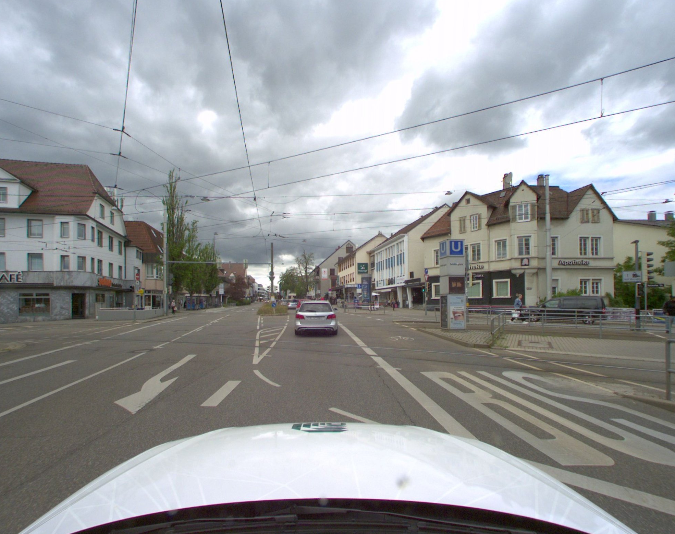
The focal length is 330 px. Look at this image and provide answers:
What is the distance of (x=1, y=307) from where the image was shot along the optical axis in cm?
2639

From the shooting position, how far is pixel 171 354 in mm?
9348

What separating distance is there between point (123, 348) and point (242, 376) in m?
6.79

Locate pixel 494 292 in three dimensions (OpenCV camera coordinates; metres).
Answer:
(15.36, 2.59, 33.96)

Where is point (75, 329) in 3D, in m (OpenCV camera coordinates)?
(-17.08, 3.97, 20.14)

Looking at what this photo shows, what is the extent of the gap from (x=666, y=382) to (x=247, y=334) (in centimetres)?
1315

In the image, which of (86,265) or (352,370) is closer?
(352,370)

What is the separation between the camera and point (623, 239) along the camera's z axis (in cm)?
4217

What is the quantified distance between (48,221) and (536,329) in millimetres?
37836

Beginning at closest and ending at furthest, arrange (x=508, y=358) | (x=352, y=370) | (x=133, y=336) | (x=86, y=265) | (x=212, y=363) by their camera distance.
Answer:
(x=352, y=370) → (x=212, y=363) → (x=508, y=358) → (x=133, y=336) → (x=86, y=265)

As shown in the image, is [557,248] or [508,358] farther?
[557,248]

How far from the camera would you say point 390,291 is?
49.8 meters

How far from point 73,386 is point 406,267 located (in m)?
42.8

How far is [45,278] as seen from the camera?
27.7 meters

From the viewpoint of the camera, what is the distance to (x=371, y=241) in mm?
63576

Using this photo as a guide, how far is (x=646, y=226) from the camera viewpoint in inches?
1565

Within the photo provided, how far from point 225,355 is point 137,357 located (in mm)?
2510

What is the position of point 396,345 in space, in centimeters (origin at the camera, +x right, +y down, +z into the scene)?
(192, 260, 1105)

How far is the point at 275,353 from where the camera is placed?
9456 mm

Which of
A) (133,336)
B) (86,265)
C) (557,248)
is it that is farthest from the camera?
(557,248)

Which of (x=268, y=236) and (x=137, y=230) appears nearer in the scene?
(x=268, y=236)

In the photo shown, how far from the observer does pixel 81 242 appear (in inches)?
1138

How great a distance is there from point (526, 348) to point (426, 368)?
451cm
